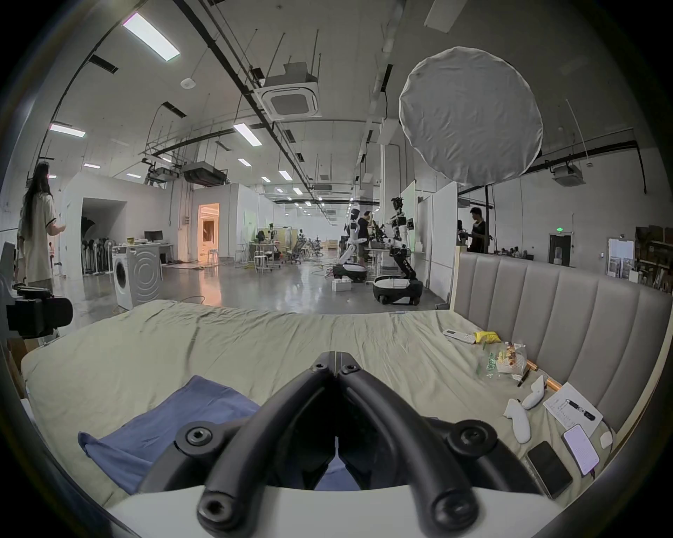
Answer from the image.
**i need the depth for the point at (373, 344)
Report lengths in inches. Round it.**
28 inches

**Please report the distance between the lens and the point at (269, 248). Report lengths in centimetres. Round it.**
663 centimetres

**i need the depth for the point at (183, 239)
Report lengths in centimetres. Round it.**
592 centimetres

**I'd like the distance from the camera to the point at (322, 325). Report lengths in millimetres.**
895 millimetres

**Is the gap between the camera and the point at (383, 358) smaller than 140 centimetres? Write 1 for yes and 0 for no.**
1

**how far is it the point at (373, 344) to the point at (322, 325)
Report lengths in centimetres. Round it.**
27 centimetres

